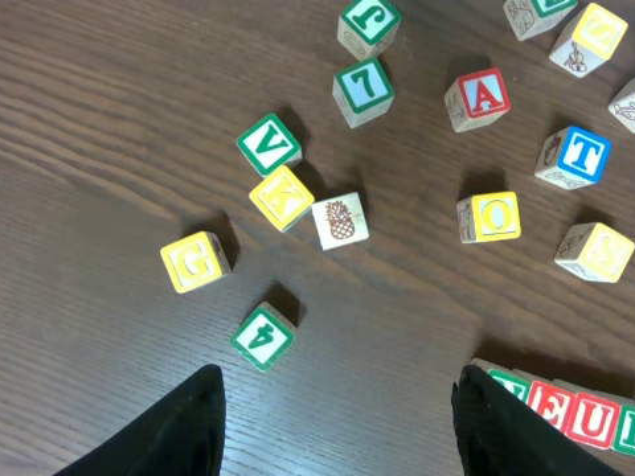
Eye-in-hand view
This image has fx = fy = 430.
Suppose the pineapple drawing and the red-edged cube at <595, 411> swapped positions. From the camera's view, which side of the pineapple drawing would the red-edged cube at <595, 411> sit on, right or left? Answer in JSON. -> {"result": "left"}
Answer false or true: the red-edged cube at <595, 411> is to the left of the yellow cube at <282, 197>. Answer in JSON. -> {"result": "false"}
